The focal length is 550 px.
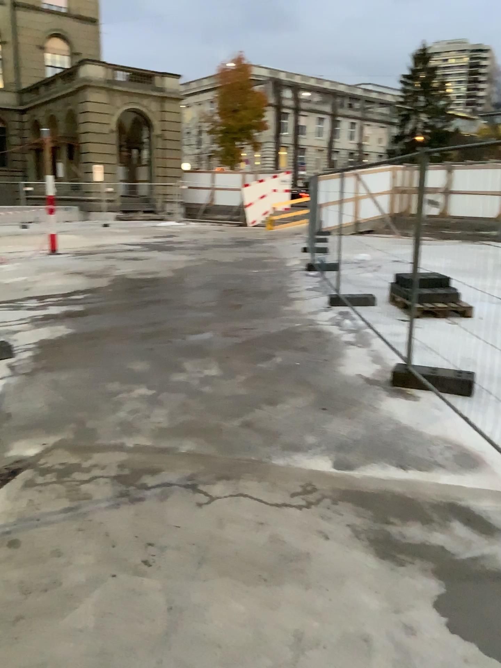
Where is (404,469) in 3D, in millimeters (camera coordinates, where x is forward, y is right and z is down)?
(3432, 960, 886)

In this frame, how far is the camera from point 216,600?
2227 mm

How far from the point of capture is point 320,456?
3.60 meters

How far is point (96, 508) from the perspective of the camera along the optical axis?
2902 millimetres

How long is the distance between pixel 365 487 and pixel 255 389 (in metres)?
1.78

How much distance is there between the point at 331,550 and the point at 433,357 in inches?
107

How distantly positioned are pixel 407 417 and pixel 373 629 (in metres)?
2.30

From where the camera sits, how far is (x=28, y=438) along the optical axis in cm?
386

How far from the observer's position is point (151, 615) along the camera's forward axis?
213cm

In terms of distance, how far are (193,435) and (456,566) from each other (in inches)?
76.9

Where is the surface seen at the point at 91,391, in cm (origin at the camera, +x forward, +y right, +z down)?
(473, -135, 55)

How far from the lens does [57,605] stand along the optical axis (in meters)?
2.17

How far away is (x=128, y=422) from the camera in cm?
411

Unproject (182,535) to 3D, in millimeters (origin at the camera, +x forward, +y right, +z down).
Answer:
(2672, -322, 1004)

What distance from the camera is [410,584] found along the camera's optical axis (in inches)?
92.7

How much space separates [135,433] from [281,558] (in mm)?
1732

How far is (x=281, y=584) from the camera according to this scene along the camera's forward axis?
7.66 ft
